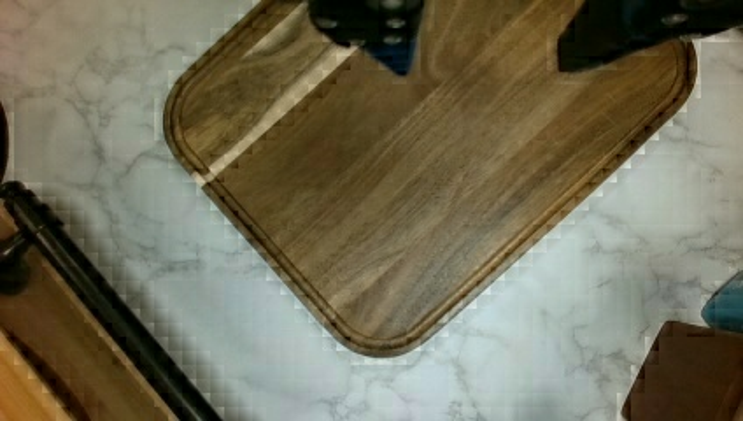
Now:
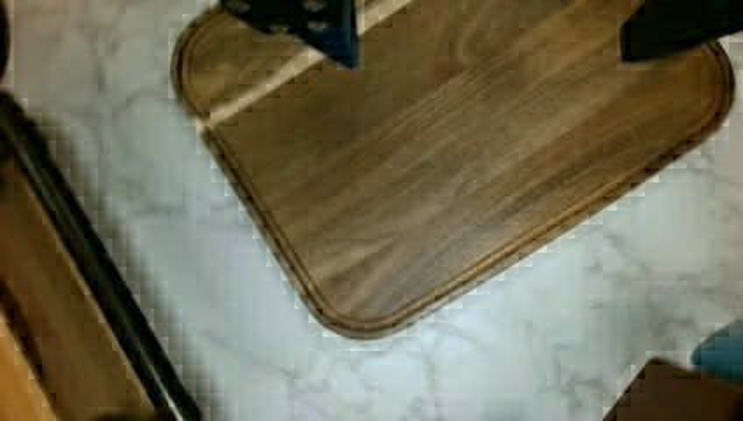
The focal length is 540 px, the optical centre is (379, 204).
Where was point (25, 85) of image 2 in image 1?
[27, 169]
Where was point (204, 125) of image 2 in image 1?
[204, 180]
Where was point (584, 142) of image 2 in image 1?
[564, 132]
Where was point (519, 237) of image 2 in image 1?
[519, 233]
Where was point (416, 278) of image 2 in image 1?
[430, 288]
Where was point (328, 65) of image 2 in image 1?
[311, 103]
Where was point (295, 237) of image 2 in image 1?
[309, 270]
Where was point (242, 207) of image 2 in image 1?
[254, 250]
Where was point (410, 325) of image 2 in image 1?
[433, 334]
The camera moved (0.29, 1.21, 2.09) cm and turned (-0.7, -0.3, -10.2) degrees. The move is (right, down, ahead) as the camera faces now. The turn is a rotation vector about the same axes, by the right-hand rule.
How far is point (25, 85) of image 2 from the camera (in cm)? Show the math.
In image 1: (27, 169)
Lens distortion: small
Without the rotation = (27, 169) rotated by (0.7, 0.3, 10.2) degrees = (43, 101)
Disparity in x = 43 - 25 = 18 px
Pixels from centre = 43 - 379 = -336 px
Depth = (focal length * move right - pixels from centre * move ahead) / disparity = (540 * 0.29 - (-336) * 2.09) / 18 = (156.6 - (-702.24)) / 18 = 858.84 / 18 = 47.7 cm
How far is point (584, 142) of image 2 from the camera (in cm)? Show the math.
In image 1: (564, 132)
Lens distortion: small
Without the rotation = (564, 132) rotated by (0.7, 0.3, 10.2) degrees = (578, 159)
Disparity in y = 159 - 142 = 17 px
Pixels from centre = 159 - 204 = -45 px
Depth = (focal length * move down - pixels from centre * move ahead) / disparity = (540 * 1.21 - (-45) * 2.09) / 17 = (653.4 - (-94.05)) / 17 = 747.45 / 17 = 44.0 cm
